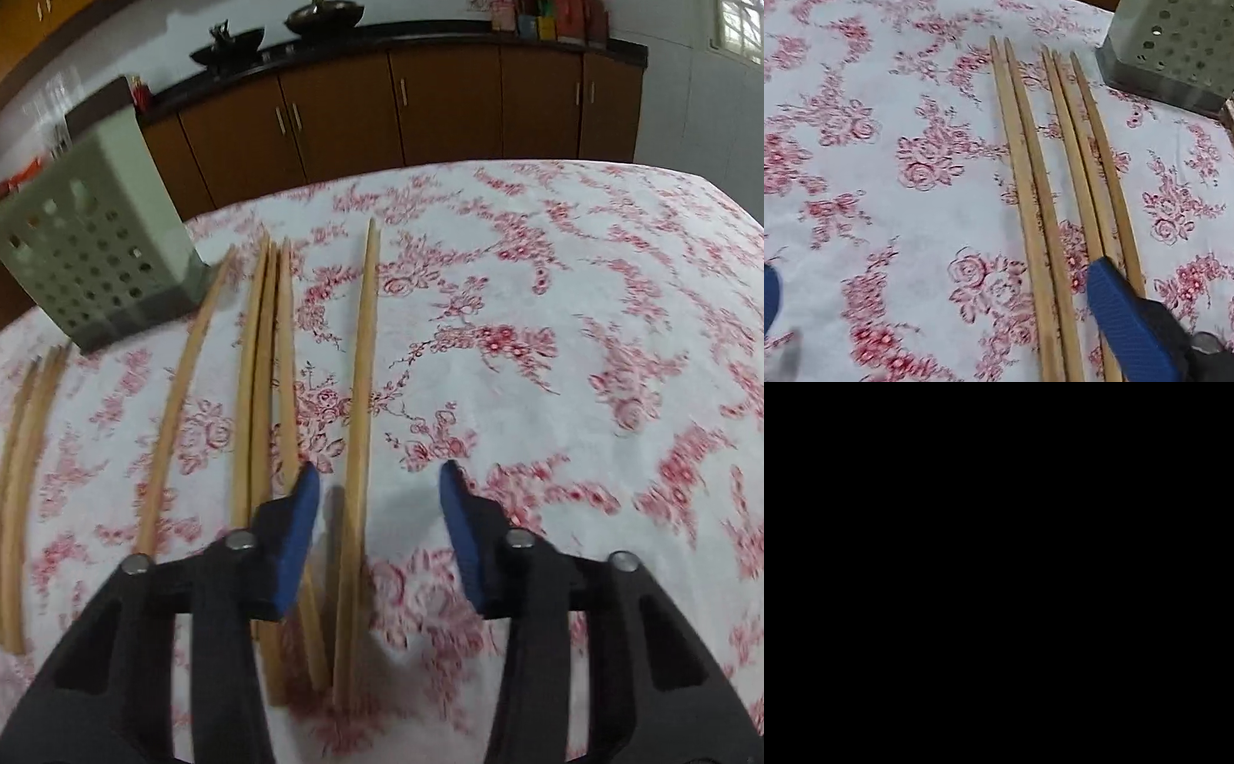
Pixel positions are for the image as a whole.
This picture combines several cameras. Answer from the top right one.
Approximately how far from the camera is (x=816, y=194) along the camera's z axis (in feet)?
0.572

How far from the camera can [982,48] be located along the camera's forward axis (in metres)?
0.288

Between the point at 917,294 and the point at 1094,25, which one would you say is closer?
the point at 917,294

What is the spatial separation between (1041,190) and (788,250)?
0.131 meters

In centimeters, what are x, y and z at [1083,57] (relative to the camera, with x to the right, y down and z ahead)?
(7.7, -11.4, 32.1)

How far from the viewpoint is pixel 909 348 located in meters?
0.146

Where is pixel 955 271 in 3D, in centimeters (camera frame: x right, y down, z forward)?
(-1.9, 3.6, 17.3)

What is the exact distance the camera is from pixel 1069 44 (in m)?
0.328

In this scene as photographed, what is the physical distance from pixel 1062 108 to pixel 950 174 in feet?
0.333

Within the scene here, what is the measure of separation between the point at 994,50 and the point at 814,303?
0.221 m

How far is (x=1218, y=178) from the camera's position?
0.267m

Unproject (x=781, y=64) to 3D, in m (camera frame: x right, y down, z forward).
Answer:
(-0.145, -0.085, 0.223)

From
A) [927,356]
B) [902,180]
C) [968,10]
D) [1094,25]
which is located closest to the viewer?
[927,356]

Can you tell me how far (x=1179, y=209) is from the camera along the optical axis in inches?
9.27

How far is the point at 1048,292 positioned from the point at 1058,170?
7.9cm

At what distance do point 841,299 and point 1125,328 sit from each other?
0.113m

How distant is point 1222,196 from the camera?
10.06 inches

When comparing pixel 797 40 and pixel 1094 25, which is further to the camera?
pixel 1094 25

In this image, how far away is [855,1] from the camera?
0.955 ft

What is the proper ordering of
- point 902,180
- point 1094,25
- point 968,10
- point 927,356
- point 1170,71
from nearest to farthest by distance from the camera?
point 927,356
point 902,180
point 1170,71
point 968,10
point 1094,25

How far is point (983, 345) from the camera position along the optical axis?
0.155m

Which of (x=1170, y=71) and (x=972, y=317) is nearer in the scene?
(x=972, y=317)

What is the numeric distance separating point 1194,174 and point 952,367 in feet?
0.699
